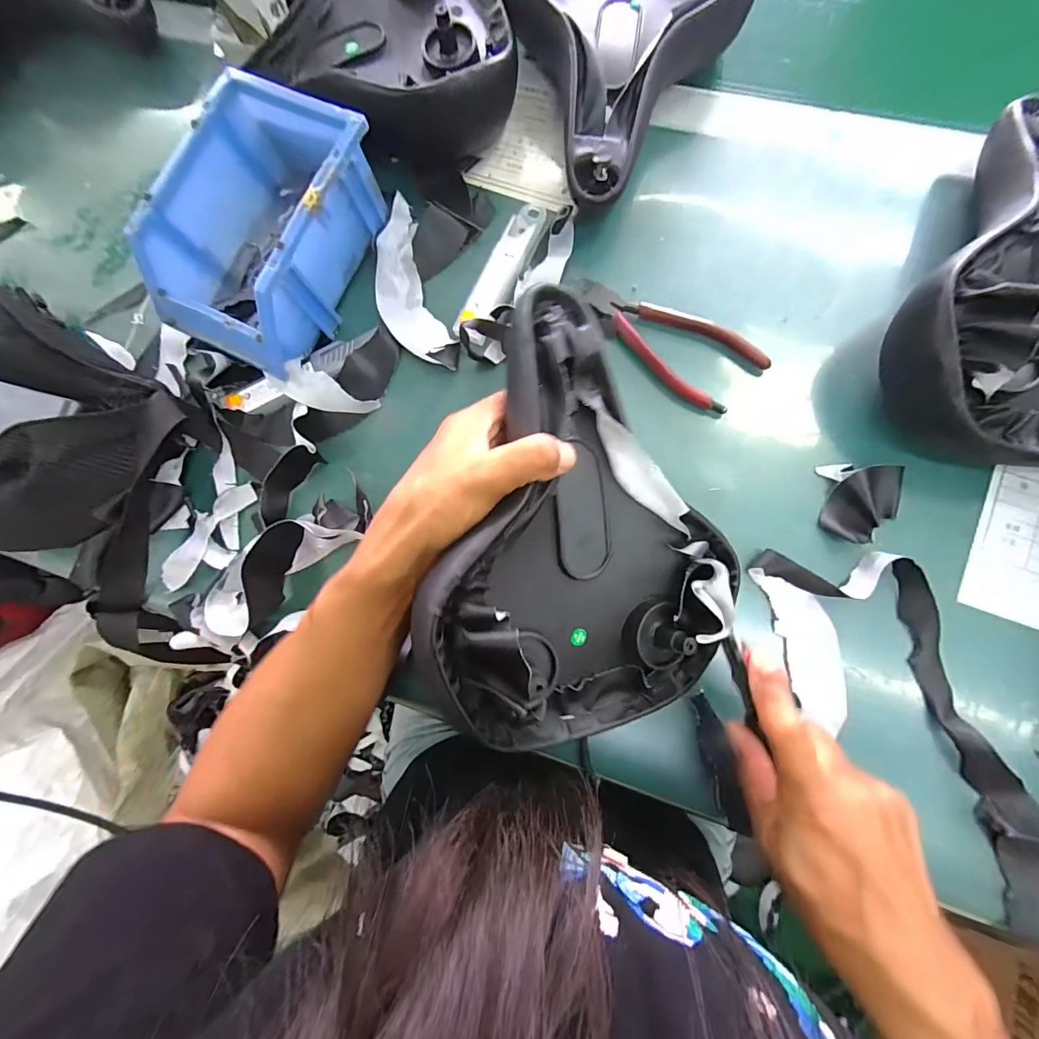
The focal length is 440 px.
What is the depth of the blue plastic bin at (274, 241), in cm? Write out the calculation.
Opposite edges: (314, 98), (202, 343)
Real size across the view ≈ 20.0 cm
Apparent size = √((314 - 202)² + (343 - 98)²) = 269 px
Depth = focal length × real size / apparent size = 440 × 20.0 / 269 = 32.7 cm
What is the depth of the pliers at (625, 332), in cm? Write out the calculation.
Opposite edges: (573, 282), (769, 367)
Real size across the view ≈ 16.1 cm
Apparent size = √((769 - 573)² + (367 - 282)²) = 214 px
Depth = focal length × real size / apparent size = 440 × 16.1 / 214 = 33.1 cm
